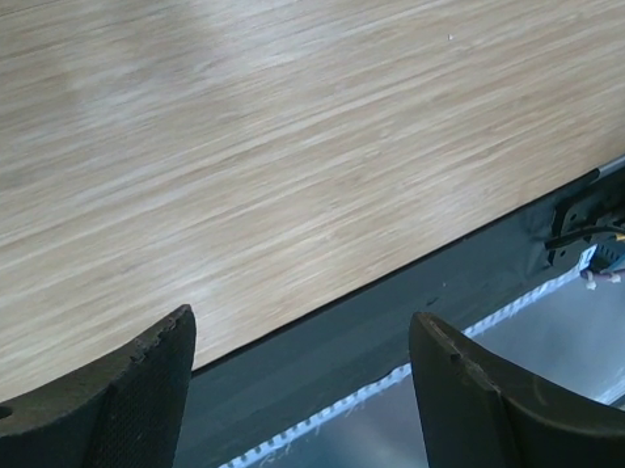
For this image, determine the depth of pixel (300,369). I'd say 0.353 m.
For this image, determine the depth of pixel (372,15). I'd say 0.231 m.
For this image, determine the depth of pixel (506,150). I'd say 0.333 m.
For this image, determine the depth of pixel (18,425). I'd say 0.064 m.
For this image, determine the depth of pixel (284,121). I'd say 0.240 m.
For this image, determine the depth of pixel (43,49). I'd say 0.177 m.
